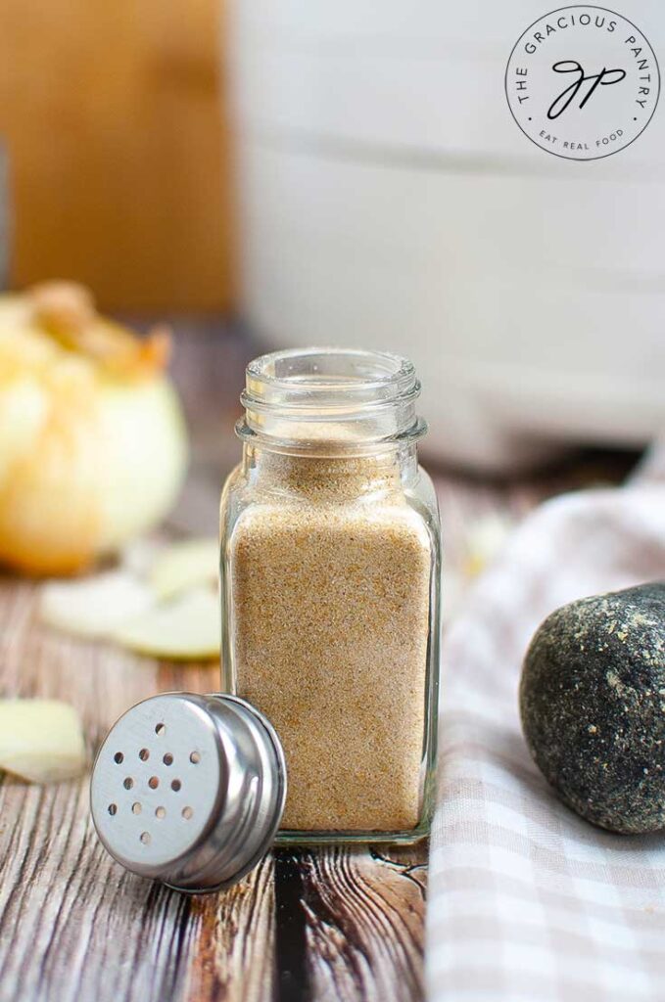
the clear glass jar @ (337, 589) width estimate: 1.7 inches
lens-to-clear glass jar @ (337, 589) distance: 14.9 inches
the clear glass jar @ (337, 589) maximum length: 3.9 inches
